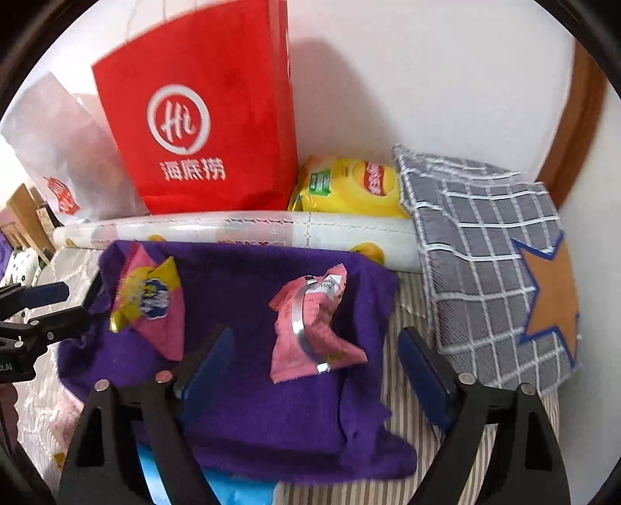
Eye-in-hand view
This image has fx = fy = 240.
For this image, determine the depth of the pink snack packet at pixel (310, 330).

Around 16.6 cm

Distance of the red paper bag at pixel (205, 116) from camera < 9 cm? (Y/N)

N

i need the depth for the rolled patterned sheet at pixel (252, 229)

Around 23.7 cm

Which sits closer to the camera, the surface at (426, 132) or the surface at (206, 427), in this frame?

The surface at (206, 427)

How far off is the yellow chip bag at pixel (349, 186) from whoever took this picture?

Around 28.8 cm

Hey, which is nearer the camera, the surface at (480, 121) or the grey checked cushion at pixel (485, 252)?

The grey checked cushion at pixel (485, 252)

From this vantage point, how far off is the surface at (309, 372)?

Around 18.1 cm

